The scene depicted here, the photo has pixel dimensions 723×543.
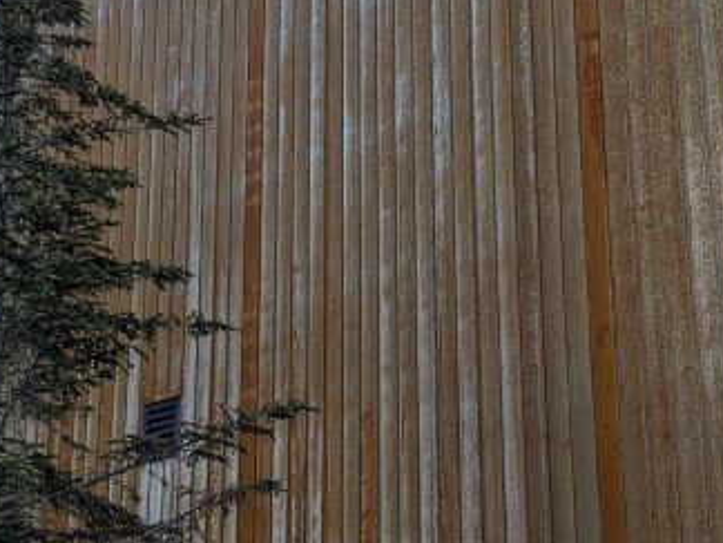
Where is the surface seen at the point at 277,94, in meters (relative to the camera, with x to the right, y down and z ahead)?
(-0.49, -1.05, 8.05)

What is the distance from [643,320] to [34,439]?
4.83 metres

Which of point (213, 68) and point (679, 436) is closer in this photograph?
point (679, 436)

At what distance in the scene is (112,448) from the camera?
28.3 feet

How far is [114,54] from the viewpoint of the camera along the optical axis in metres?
9.44

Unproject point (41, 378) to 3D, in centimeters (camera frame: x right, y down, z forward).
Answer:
(-137, 46, 593)

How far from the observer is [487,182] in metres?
6.66

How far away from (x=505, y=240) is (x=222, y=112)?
261 centimetres

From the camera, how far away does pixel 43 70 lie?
6.17m

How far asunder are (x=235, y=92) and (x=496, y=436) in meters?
3.11

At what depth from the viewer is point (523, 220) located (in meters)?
6.44

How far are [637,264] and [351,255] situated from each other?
1.95 metres

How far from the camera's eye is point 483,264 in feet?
21.6

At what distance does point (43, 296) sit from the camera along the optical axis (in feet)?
18.7

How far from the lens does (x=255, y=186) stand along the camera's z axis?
806 cm

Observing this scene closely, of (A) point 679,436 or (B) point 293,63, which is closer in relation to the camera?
(A) point 679,436

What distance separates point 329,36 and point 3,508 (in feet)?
11.5

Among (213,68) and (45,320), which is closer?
(45,320)

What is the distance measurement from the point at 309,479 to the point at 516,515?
1509mm

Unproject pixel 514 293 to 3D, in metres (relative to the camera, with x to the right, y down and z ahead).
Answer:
(0.73, 0.11, 6.39)

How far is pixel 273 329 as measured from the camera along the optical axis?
304 inches
